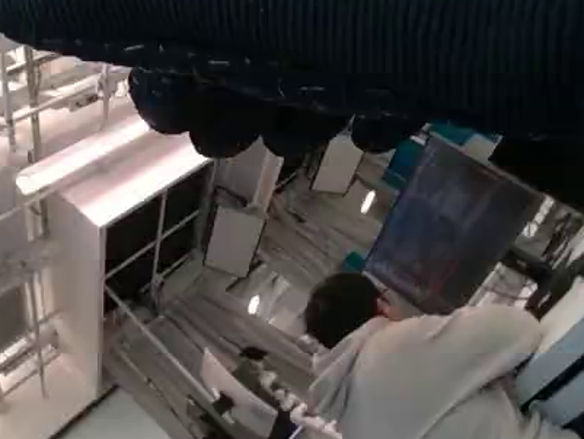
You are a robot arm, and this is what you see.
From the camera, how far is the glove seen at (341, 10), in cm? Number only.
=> 6.0
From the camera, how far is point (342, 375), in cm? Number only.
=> 101.7
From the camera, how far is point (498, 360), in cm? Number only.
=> 93.0
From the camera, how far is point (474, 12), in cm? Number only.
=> 5.6
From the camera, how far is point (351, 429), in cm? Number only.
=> 99.5
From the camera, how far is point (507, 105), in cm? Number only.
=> 6.0
